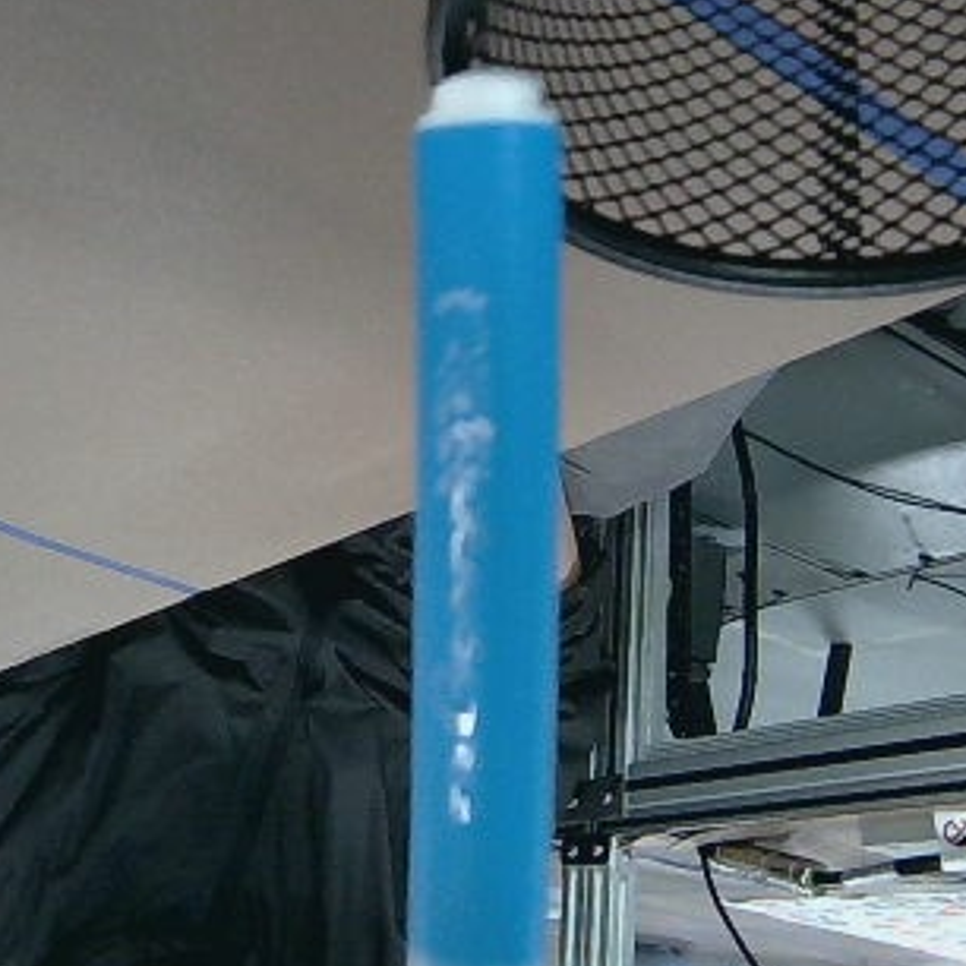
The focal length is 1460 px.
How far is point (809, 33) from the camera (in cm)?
19.5
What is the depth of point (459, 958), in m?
0.13
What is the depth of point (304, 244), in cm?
38.1
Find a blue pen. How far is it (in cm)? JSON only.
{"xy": [481, 601], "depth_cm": 12.6}
